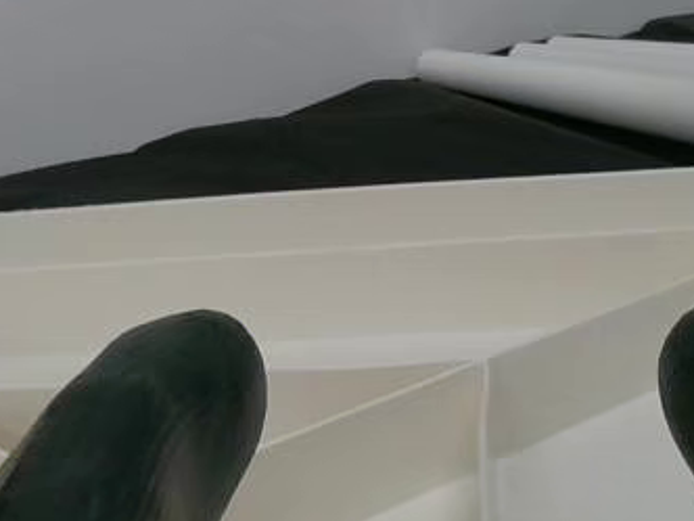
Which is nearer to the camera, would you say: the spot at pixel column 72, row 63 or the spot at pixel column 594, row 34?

the spot at pixel column 72, row 63

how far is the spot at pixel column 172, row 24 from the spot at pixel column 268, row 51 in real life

6.3 cm

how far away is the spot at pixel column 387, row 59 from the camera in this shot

58.7 cm

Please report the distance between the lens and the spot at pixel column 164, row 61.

52.2 cm

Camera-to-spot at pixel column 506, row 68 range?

53.1 cm

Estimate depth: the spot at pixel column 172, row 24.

51.9 cm

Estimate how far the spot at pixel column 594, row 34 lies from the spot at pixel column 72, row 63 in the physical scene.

39.4 cm

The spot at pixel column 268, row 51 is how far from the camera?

54.8 cm

